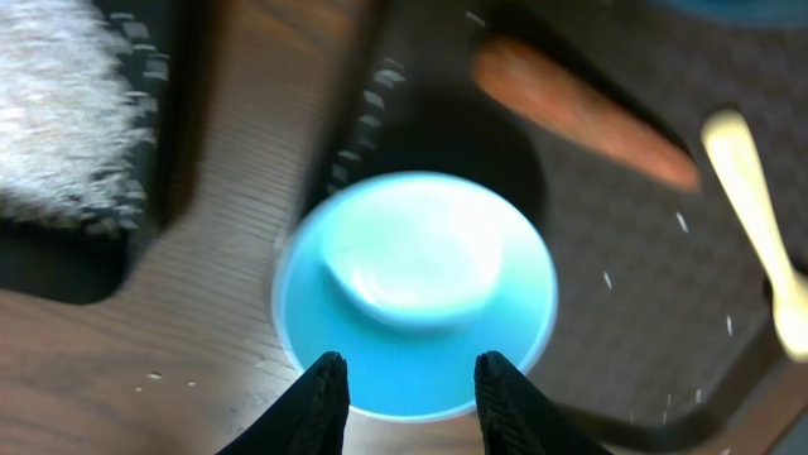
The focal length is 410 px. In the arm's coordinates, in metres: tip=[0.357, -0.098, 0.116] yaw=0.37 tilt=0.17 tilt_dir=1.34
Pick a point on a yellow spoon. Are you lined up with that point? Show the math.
Yellow spoon: at (725, 133)
Spot straight below the gripper: (383, 219)
Gap right in the image ≈ 0.169 m
Gap up in the image ≈ 0.045 m
Image right, in the arm's axes = (cos(yaw), sin(yaw)) = (cos(0.37), sin(0.37)) = (0.932, 0.362)
Image up, in the arm's axes = (-sin(yaw), cos(yaw)) = (-0.362, 0.932)
Move = gap right · image right + gap up · image up = 0.169 · (0.932, 0.362) + 0.045 · (-0.362, 0.932) = (0.141, 0.103) m
Target = tip + move = (0.357, -0.098) + (0.141, 0.103) = (0.498, 0.005) m
Length of the move = √(0.141² + 0.103²) = 0.175 m
Lined up (within 0.02 m)? 0.175 ≥ 0.02, so no
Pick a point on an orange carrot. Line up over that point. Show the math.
Orange carrot: at (523, 80)
Spot straight below the gripper: (383, 219)
Gap right in the image ≈ 0.057 m
Gap up in the image ≈ 0.067 m
Image right, in the arm's axes = (cos(yaw), sin(yaw)) = (cos(0.37), sin(0.37)) = (0.932, 0.362)
Image up, in the arm's axes = (-sin(yaw), cos(yaw)) = (-0.362, 0.932)
Move = gap right · image right + gap up · image up = 0.057 · (0.932, 0.362) + 0.067 · (-0.362, 0.932) = (0.029, 0.083) m
Target = tip + move = (0.357, -0.098) + (0.029, 0.083) = (0.386, -0.015) m
Length of the move = √(0.029² + 0.083²) = 0.088 m
Lined up before moving (within 0.02 m)? 0.088 ≥ 0.02, so no
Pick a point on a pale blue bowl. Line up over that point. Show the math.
Pale blue bowl: at (410, 364)
Spot straight below the gripper: (383, 219)
Gap right in the image ≈ 0.013 m
Gap up in the image ≈ -0.074 m
Image right, in the arm's axes = (cos(yaw), sin(yaw)) = (cos(0.37), sin(0.37)) = (0.932, 0.362)
Image up, in the arm's axes = (-sin(yaw), cos(yaw)) = (-0.362, 0.932)
Move = gap right · image right + gap up · image up = 0.013 · (0.932, 0.362) + (-0.074) · (-0.362, 0.932) = (0.039, -0.064) m
Target = tip + move = (0.357, -0.098) + (0.039, -0.064) = (0.396, -0.162) m
Length of the move = √(0.039² + (-0.064)²) = 0.075 m
Lined up before moving (within 0.02 m)? 0.075 ≥ 0.02, so no
